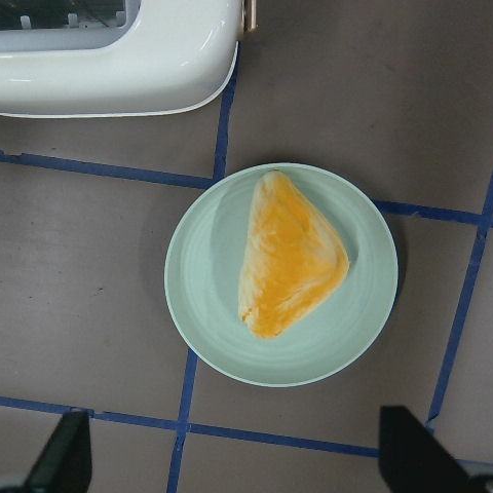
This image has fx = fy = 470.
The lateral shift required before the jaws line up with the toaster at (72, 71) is 77 mm to the left.
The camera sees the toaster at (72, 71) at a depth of 248 mm.
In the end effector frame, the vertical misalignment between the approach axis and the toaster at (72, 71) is 141 mm up.
